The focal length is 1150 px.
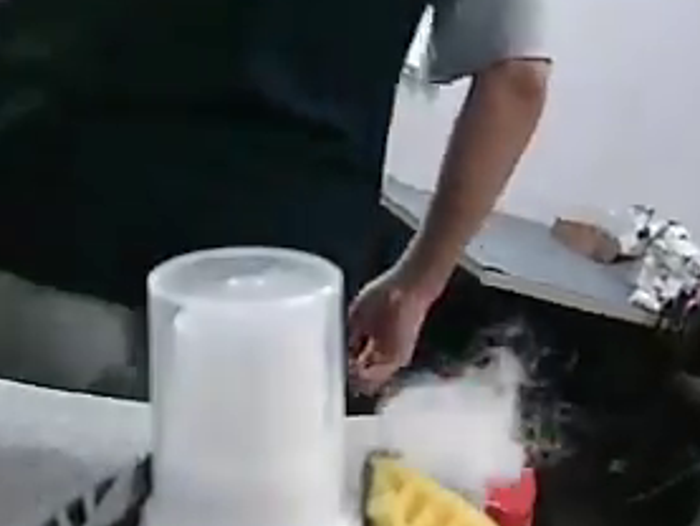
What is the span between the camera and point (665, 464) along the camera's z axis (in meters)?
1.67

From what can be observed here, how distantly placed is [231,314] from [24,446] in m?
0.36

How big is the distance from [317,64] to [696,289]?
855 mm

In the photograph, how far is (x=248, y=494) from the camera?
10.9cm

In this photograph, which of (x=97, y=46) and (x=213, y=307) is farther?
(x=97, y=46)

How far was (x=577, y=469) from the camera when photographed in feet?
5.67

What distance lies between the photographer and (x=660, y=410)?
65.48 inches

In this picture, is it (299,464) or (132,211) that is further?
(132,211)

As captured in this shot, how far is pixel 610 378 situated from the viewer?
5.578 ft

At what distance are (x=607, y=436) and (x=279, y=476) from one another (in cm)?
167.5

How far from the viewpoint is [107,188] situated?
2.750 feet

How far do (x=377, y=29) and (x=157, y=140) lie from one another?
19.3 centimetres

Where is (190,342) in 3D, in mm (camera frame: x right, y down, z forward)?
(-15, 8, 108)

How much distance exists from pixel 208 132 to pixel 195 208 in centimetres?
5.8

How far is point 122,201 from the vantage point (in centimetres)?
84.1

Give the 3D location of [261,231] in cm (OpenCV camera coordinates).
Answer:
(-6.8, -2.4, 87.4)

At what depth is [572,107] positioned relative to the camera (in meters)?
2.21

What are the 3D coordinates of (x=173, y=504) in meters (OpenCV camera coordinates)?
(-0.017, 0.024, 0.112)

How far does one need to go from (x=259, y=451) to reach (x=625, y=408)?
5.369 feet

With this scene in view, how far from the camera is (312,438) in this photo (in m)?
0.11

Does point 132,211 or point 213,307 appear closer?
point 213,307
